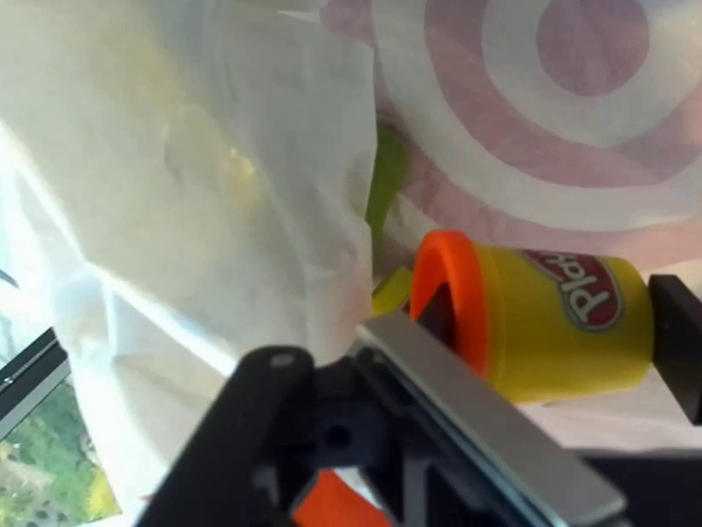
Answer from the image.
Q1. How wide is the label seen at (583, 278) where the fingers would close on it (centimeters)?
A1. 2.4 centimeters

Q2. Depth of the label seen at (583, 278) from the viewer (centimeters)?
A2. 15.9 centimeters

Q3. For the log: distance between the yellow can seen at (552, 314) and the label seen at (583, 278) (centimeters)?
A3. 1.5 centimeters

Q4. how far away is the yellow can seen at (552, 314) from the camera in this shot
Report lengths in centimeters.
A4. 15.0 centimeters

